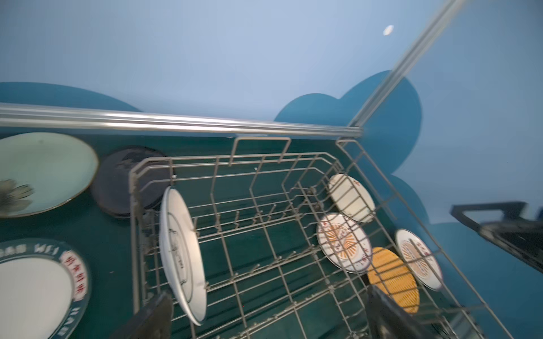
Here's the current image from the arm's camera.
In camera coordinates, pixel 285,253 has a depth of 491 mm.
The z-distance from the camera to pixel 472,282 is 605 mm.
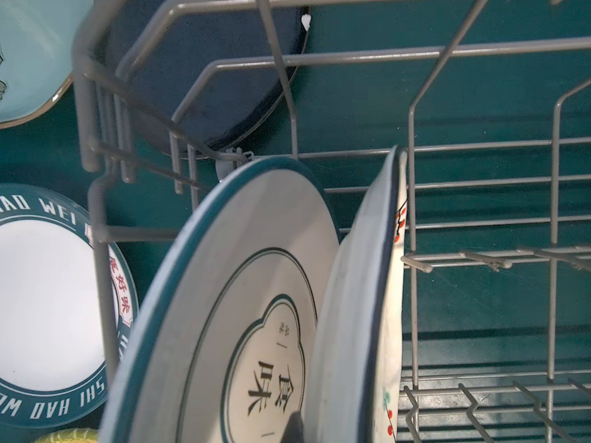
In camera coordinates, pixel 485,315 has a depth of 226 mm.
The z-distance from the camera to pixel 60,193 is 277 mm.
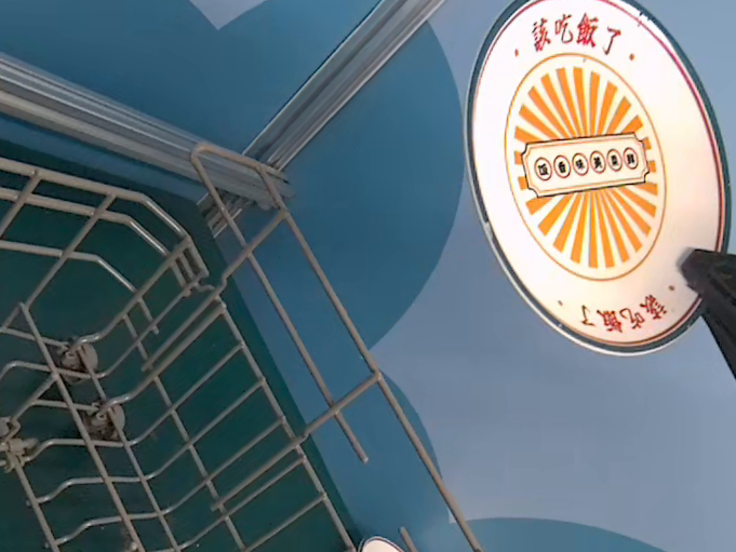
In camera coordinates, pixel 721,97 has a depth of 758 mm.
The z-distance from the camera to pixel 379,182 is 898 mm.
